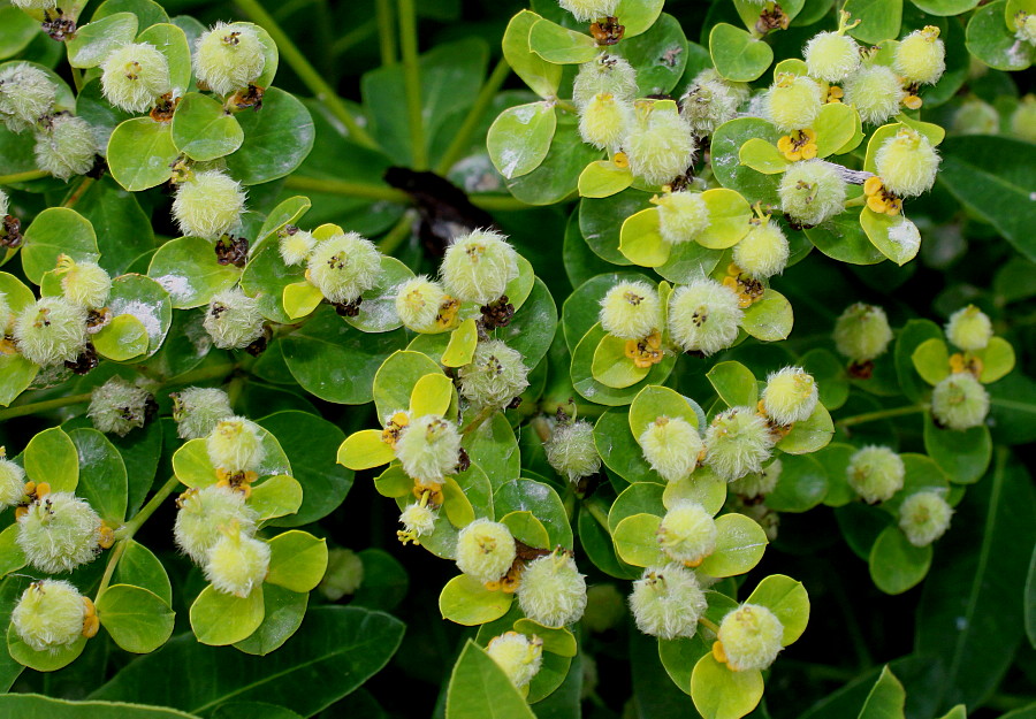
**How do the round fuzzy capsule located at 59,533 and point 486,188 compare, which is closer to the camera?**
round fuzzy capsule located at 59,533

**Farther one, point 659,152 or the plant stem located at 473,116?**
plant stem located at 473,116

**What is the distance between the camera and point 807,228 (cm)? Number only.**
12.3

